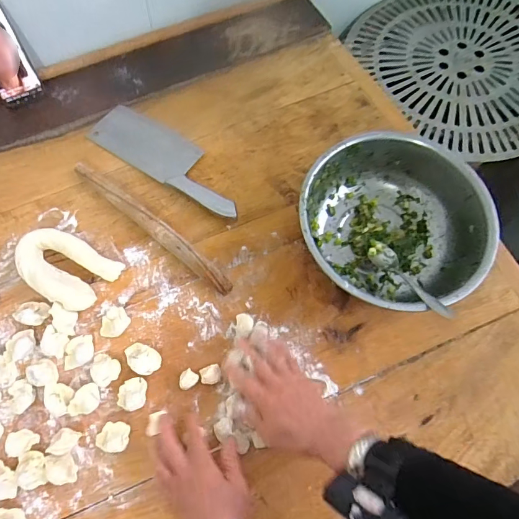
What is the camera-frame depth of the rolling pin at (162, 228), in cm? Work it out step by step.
Edges: (78, 163), (231, 290)
Real span across the line of sight ≈ 30.0 cm
Span in pixels = √((231 - 78)² + (290 - 163)²) = 199 px
Focal length ≈ 400 px
Depth = focal length · real span / span in pixels = 400 · 30.0 / 199 = 60.3 cm
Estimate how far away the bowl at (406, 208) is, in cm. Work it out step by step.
Edges: (299, 224), (500, 225)
Real span across the line of sight ≈ 28.0 cm
Span in pixels = √((500 - 299)² + (225 - 224)²) = 201 px
Depth = focal length · real span / span in pixels = 400 · 28.0 / 201 = 55.7 cm
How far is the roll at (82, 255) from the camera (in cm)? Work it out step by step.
Edges: (15, 249), (97, 298)
Real span across the line of sight ≈ 13.7 cm
Span in pixels = √((97 - 15)² + (298 - 249)²) = 96 px
Depth = focal length · real span / span in pixels = 400 · 13.7 / 96 = 57.1 cm
